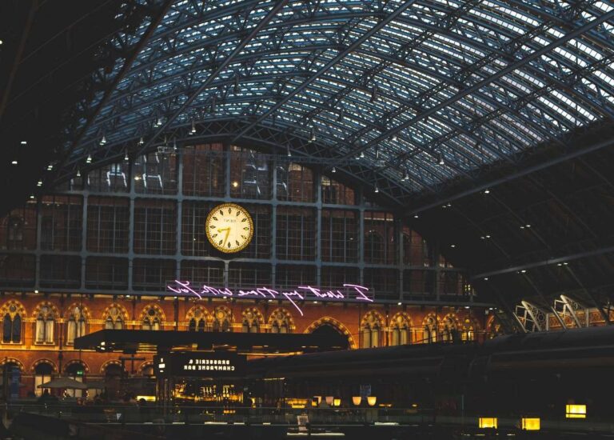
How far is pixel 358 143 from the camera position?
7388 centimetres

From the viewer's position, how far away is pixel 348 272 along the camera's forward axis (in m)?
76.3

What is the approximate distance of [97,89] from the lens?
39594mm

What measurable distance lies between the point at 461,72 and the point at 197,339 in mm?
20422

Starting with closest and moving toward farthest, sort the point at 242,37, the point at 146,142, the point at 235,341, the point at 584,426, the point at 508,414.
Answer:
1. the point at 584,426
2. the point at 508,414
3. the point at 242,37
4. the point at 235,341
5. the point at 146,142

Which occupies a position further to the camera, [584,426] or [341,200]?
[341,200]

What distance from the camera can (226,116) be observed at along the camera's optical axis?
71.9m

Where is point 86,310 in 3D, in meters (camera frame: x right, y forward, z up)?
(-15.24, 72.12, -6.28)

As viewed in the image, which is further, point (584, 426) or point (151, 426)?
point (151, 426)

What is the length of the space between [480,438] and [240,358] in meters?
31.2

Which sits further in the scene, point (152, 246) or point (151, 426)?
point (152, 246)

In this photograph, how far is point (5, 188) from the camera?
5412 cm

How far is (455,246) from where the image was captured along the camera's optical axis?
256ft

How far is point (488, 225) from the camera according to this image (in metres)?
74.0

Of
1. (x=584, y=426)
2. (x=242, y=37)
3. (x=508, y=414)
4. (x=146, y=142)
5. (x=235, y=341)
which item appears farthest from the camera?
(x=146, y=142)

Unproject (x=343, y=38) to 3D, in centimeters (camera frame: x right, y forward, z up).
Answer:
(192, 5491, 954)

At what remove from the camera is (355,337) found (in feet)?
252

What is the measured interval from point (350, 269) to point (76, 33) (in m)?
46.7

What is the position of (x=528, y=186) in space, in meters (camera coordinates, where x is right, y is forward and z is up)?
(14.23, 67.06, 2.14)

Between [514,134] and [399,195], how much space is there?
658 inches

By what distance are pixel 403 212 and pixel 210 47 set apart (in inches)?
1099

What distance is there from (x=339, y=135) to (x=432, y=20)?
2243cm

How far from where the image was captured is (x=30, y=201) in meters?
70.8
